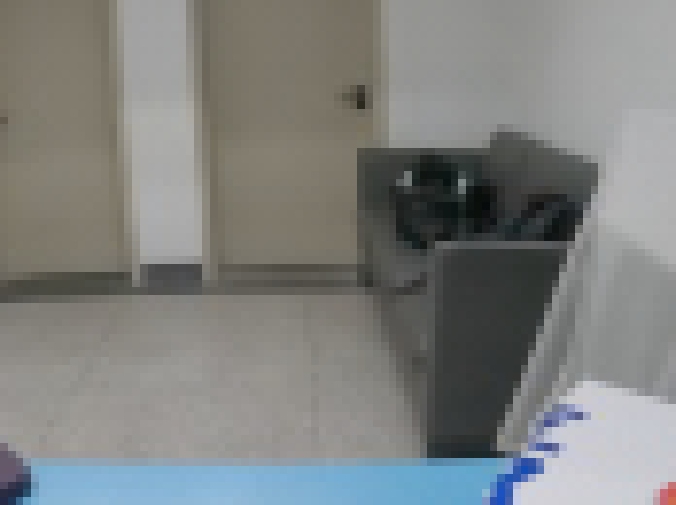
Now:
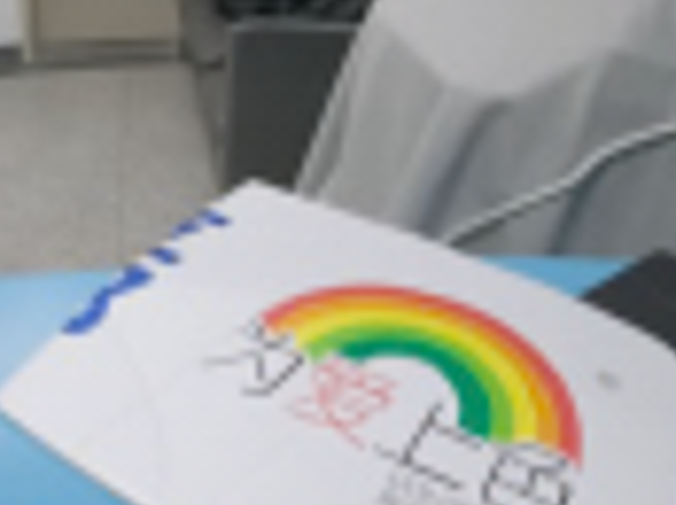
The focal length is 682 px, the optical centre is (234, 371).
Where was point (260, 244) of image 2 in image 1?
[624, 435]
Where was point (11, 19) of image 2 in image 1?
[193, 237]
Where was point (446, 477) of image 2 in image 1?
out of view
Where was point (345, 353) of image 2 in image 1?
out of view
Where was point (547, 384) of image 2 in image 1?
out of view
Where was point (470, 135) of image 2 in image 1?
out of view
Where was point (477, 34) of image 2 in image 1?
out of view
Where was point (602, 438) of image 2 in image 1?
out of view
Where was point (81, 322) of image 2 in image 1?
out of view
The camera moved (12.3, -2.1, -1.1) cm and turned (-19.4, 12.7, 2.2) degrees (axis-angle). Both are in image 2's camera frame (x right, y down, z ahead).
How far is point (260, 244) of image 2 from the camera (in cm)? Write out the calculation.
Same point in image 1: (624, 435)
Lens distortion: too large to triangulate
Depth ≈ 37.6 cm
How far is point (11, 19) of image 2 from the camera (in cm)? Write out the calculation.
Same point in image 1: (193, 237)
Lens distortion: too large to triangulate
Depth ≈ 289.2 cm
